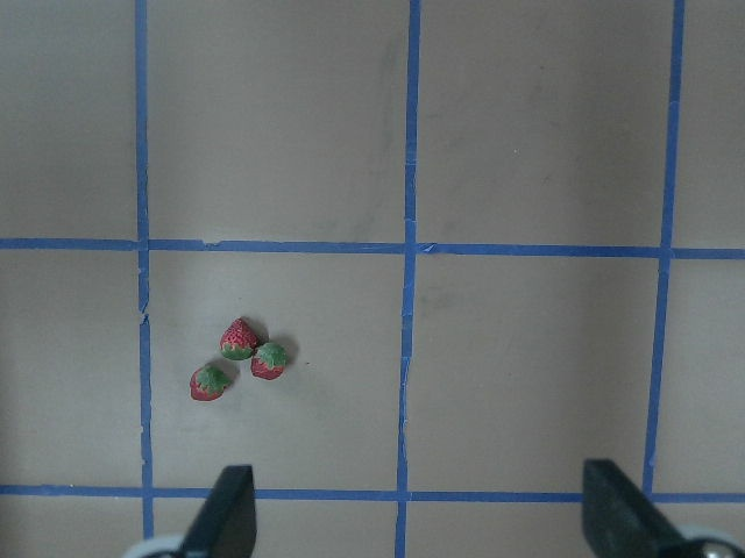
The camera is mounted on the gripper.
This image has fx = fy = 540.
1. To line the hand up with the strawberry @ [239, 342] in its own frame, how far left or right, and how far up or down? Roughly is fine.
left 13 centimeters and down 3 centimeters
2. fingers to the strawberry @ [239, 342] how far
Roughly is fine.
roughly 34 centimeters
